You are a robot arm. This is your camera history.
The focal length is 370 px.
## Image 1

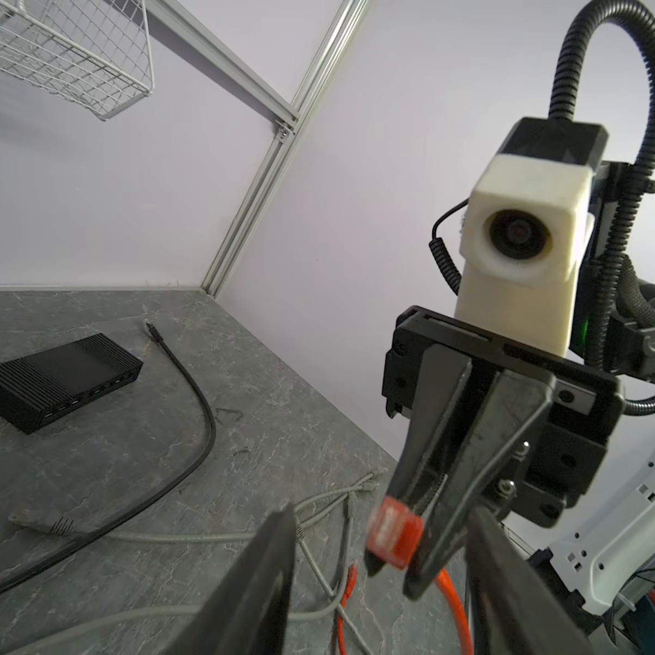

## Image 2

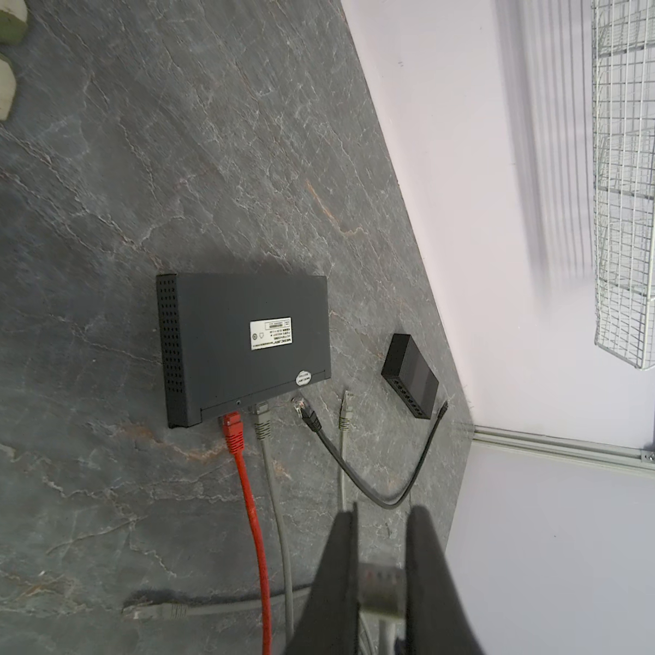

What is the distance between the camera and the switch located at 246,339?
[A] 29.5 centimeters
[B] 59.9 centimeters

[A]

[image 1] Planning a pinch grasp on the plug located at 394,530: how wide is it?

1.5 centimeters.

